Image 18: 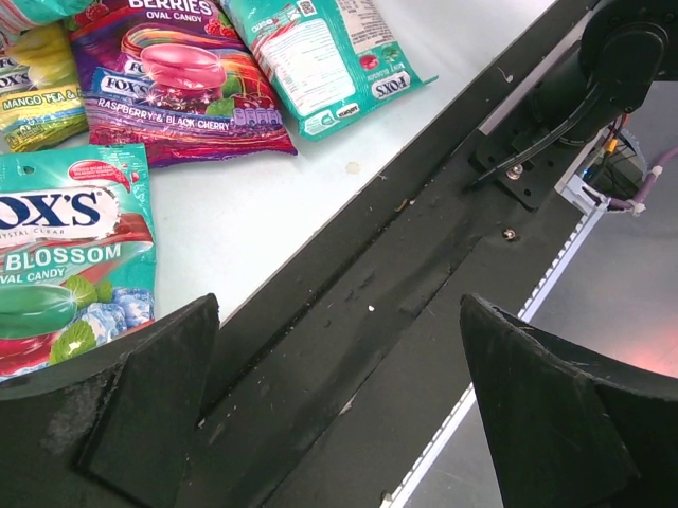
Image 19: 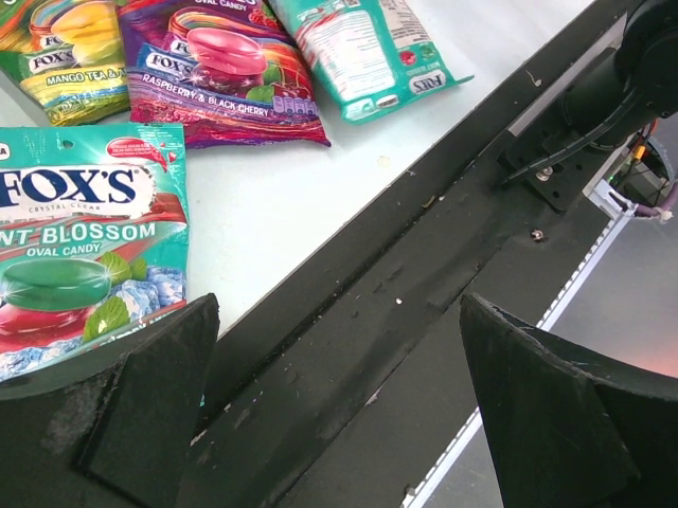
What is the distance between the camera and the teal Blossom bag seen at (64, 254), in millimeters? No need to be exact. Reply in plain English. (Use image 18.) From where the picture was taken, the teal Blossom bag seen at (64, 254) is about 234 mm away.
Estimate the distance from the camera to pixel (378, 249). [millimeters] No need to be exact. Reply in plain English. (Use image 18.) The depth of pixel (378, 249) is 306 mm.
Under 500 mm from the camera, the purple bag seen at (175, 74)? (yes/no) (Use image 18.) yes
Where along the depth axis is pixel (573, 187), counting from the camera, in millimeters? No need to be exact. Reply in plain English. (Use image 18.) Pixel (573, 187) is at a depth of 359 mm.
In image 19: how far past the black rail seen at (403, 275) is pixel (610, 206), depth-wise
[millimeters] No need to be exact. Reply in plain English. The distance from the camera to pixel (610, 206) minus the distance to the black rail seen at (403, 275) comes out to 61 mm.
